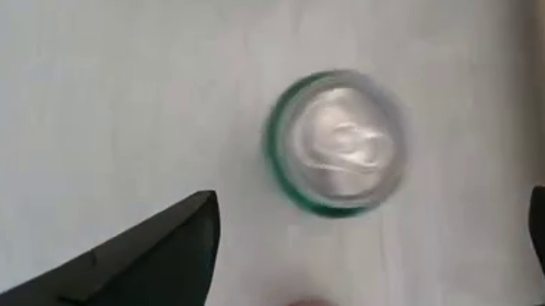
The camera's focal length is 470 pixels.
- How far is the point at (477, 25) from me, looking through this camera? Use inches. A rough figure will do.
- 13in
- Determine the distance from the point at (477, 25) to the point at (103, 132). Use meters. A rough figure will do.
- 0.26m
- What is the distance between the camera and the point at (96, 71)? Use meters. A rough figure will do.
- 0.31m
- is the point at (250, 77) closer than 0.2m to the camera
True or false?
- False
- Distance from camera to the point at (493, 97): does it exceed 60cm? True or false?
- False
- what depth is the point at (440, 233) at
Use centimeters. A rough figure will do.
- 31cm
